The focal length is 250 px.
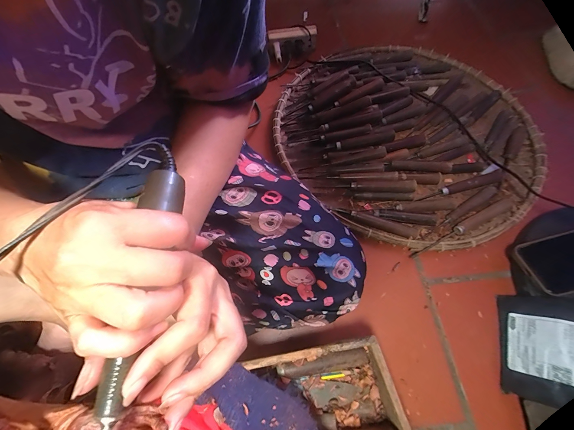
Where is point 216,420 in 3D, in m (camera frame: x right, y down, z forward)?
(-0.064, 0.186, 0.231)

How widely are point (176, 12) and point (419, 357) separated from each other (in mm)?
465

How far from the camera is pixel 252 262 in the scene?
0.967ft

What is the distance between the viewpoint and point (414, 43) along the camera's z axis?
0.62 meters

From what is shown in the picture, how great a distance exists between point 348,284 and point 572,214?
0.38 metres

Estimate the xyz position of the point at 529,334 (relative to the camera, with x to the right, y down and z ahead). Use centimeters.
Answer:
(31.7, 15.7, 33.3)

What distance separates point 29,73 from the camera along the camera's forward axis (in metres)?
0.15

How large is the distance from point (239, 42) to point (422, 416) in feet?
1.58

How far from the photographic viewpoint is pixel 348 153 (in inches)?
19.63

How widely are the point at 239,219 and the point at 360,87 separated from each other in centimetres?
46.8

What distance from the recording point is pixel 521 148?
0.49m

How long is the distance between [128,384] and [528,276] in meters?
0.48

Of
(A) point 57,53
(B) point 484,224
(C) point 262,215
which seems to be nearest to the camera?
(A) point 57,53

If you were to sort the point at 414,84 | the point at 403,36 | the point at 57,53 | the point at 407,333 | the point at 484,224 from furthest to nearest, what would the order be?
the point at 403,36, the point at 414,84, the point at 484,224, the point at 407,333, the point at 57,53

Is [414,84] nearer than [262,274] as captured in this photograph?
No

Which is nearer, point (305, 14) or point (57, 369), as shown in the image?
point (57, 369)

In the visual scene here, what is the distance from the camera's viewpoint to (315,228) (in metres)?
0.30

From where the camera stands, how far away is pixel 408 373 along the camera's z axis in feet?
1.16

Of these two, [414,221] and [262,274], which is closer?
[262,274]

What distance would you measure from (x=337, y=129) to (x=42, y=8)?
43.4cm

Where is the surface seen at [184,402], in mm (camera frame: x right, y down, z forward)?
(-60, 111, 150)

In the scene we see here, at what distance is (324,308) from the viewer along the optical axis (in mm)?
292

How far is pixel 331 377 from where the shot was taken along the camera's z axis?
0.32 meters
